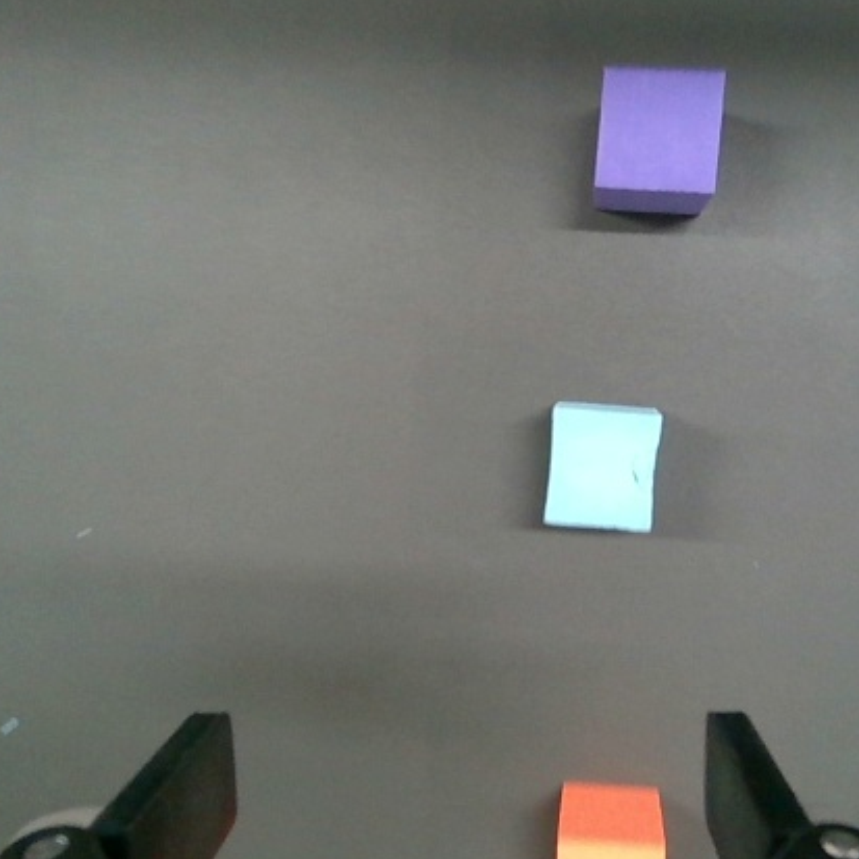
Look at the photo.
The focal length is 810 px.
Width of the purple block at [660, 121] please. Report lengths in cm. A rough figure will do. 6 centimetres
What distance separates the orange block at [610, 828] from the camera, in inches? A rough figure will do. 18 inches
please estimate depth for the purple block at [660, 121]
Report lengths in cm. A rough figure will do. 40 centimetres
